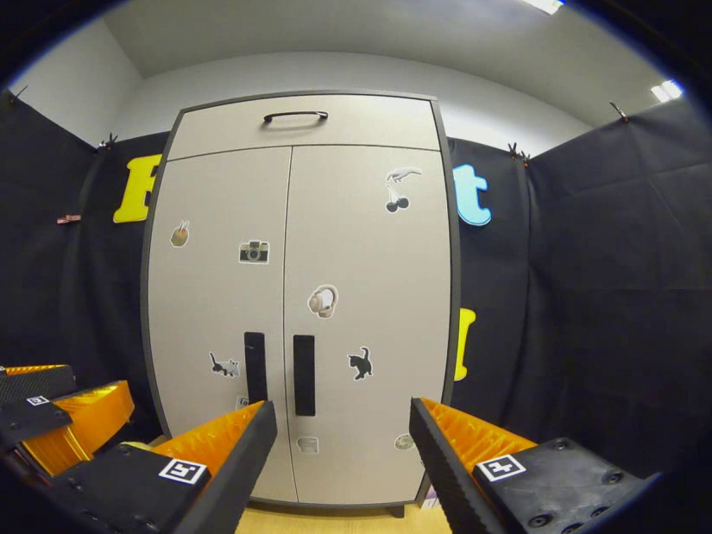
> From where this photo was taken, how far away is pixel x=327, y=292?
Approximately 0.403 metres.
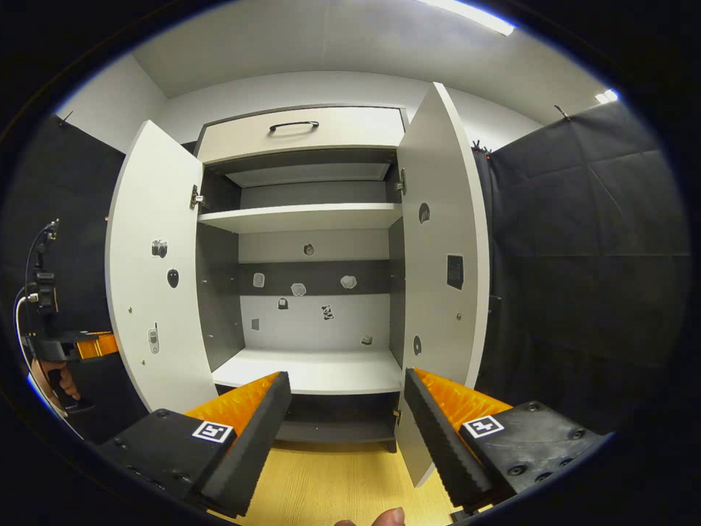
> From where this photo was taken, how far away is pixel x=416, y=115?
Approximately 0.301 metres.
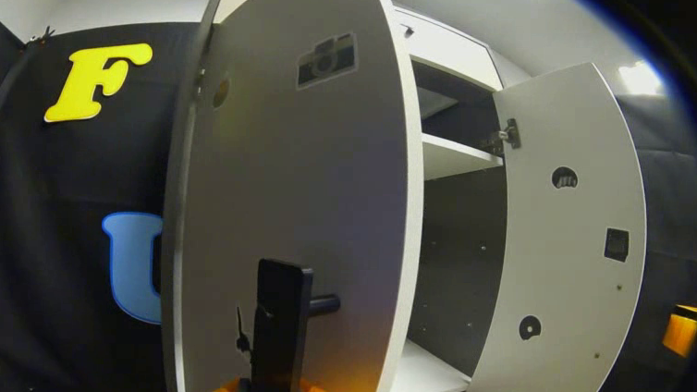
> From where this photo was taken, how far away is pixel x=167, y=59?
Approximately 0.667 metres.
